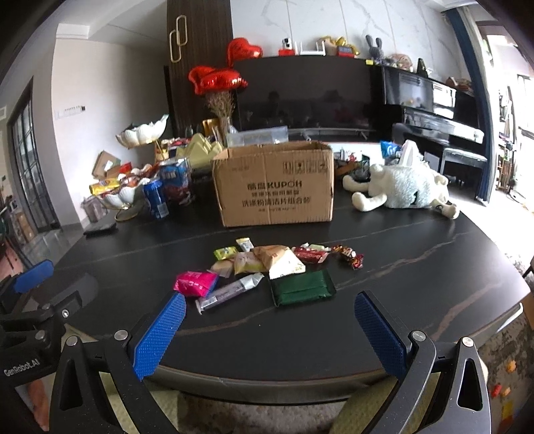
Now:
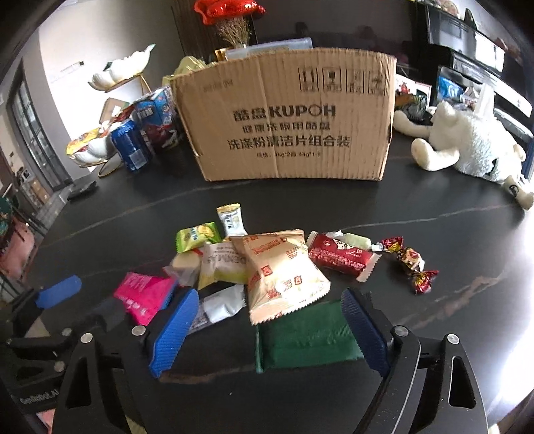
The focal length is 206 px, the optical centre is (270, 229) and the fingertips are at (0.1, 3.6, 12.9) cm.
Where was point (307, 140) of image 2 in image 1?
[287, 200]
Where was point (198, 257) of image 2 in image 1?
[230, 262]
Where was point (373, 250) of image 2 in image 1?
[326, 251]
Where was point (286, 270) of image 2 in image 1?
[284, 256]
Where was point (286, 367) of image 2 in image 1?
[288, 302]
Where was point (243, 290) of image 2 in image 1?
[260, 272]
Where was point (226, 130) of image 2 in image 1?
[242, 195]
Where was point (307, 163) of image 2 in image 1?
[287, 214]
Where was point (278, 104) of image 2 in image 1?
[272, 181]
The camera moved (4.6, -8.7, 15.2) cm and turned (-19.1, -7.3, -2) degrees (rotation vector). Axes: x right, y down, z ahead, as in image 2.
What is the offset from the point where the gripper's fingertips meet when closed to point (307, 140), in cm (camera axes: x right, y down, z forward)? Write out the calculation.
Match in image 1: (287, 200)
Lens distortion: too large to triangulate
Depth by eye ≈ 19.5 cm
Right of the camera ≈ 3.9 cm
Down from the camera ≈ -9.2 cm
Offset = (right, down, depth) − fingertips = (3.9, -9.2, 19.5) − (0.1, 3.6, 12.9) = (3.8, -12.8, 6.6) cm
Between the fingers? no
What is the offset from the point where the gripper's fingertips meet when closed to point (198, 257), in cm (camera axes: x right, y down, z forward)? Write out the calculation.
Match in image 1: (230, 262)
Lens distortion: small
Corrected for the turn = (230, 262) rotated by (19.1, 7.3, 2) degrees = (257, 192)
Shift in y = 192 − 257 = -65 px
Pixels from centre = 192 − 229 = -37 px
Depth = (focal length × move down − pixels from centre × move ahead) / shift = (206 × (-8.7) − (-37) × 15.2) / (-65) = (-1792.2 − (-562.4)) / (-65) = -1229.8 / (-65) = 18.9 cm
Right of the camera ≈ -6.9 cm
Down from the camera ≈ 2.7 cm
Offset = (right, down, depth) − fingertips = (-6.9, 2.7, 18.9) − (0.1, 3.6, 12.9) = (-7.0, -0.9, 6.0) cm
Between the fingers? no
